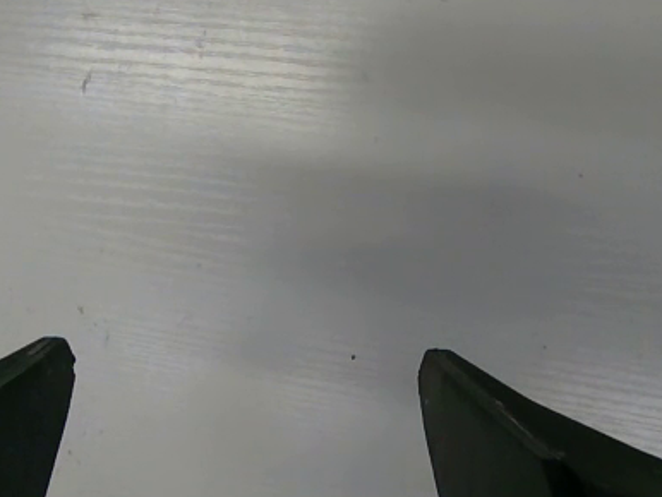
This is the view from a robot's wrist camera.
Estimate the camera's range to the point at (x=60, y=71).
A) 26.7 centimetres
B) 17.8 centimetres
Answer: A
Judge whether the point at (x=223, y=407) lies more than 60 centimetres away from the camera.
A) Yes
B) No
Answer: B
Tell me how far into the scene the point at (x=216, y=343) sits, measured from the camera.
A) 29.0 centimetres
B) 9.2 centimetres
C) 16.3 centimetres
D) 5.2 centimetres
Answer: A
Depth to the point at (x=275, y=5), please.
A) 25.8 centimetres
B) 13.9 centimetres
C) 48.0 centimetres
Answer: A
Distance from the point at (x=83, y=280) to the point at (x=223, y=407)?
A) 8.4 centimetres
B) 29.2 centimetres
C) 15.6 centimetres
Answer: A
